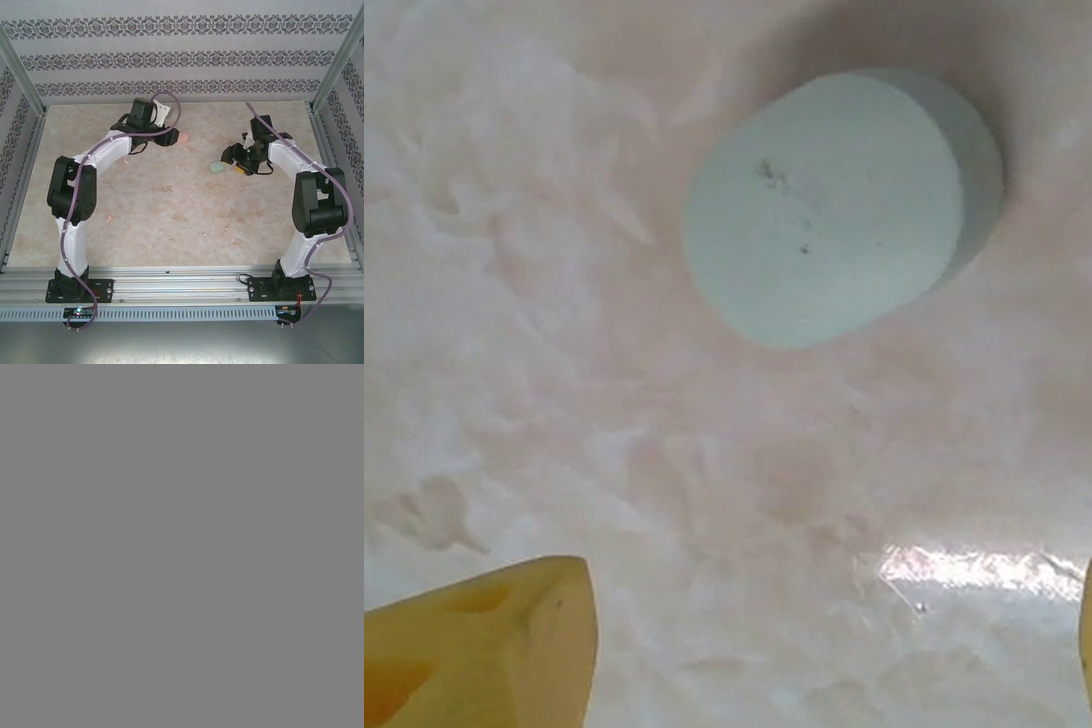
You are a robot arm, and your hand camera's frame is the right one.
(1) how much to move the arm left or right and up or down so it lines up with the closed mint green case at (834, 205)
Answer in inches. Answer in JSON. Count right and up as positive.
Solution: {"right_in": 0.0, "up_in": 0.8}
